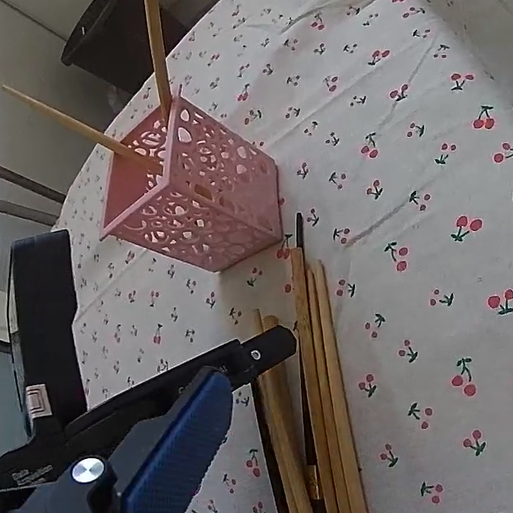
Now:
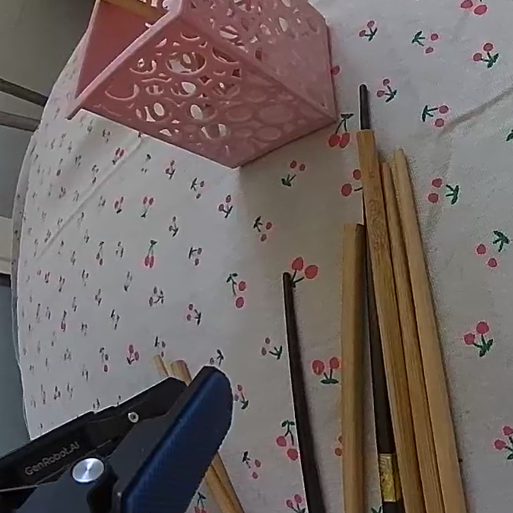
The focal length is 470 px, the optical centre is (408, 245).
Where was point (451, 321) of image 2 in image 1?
[350, 374]
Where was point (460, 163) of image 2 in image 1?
[356, 269]
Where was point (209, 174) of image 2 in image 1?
[198, 276]
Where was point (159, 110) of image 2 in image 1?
[160, 235]
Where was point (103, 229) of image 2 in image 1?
[120, 314]
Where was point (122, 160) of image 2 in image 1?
[133, 261]
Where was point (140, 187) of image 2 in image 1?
[148, 283]
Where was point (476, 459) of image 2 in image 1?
[369, 468]
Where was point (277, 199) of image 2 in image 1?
[244, 295]
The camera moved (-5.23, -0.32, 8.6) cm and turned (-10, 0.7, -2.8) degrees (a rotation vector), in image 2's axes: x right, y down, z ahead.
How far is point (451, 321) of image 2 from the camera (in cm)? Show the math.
Same point in image 1: (350, 374)
Lens distortion: small
Corrected for the turn = (350, 374) rotated by (10, -0.7, 2.8) degrees = (342, 286)
Disparity in x = 342 - 451 = -109 px
Pixels from centre = 342 - 408 = -66 px
Depth = (focal length * move right - pixels from centre * move ahead) / disparity = (470 * (-5.23) - (-66) * 8.6) / (-109) = (-2458.1 - (-567.6)) / (-109) = -1890.5 / (-109) = 17.3 cm
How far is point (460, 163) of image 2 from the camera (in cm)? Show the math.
Same point in image 1: (356, 269)
Lens distortion: small
Corrected for the turn = (356, 269) rotated by (10, -0.7, 2.8) degrees = (351, 184)
Disparity in x = 351 - 460 = -109 px
Pixels from centre = 351 - 408 = -57 px
Depth = (focal length * move right - pixels from centre * move ahead) / disparity = (470 * (-5.23) - (-57) * 8.6) / (-109) = (-2458.1 - (-490.2)) / (-109) = -1967.9 / (-109) = 18.1 cm
